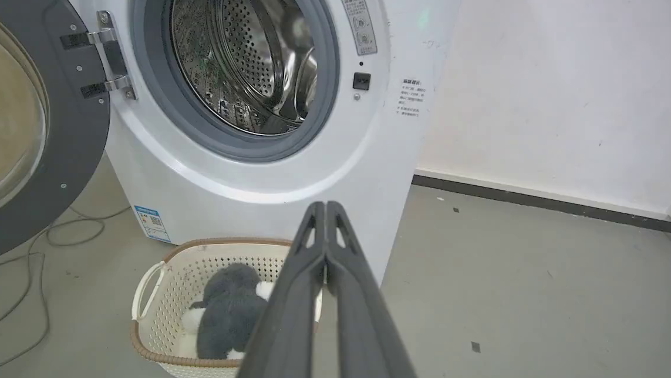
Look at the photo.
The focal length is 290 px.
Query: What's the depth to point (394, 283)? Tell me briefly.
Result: About 70.9 centimetres.
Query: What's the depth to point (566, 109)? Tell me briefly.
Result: About 80.8 centimetres.
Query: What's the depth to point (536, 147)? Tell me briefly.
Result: About 88.0 centimetres.
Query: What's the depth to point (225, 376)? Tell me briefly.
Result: About 43.6 centimetres.
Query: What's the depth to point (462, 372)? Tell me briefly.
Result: About 55.5 centimetres.
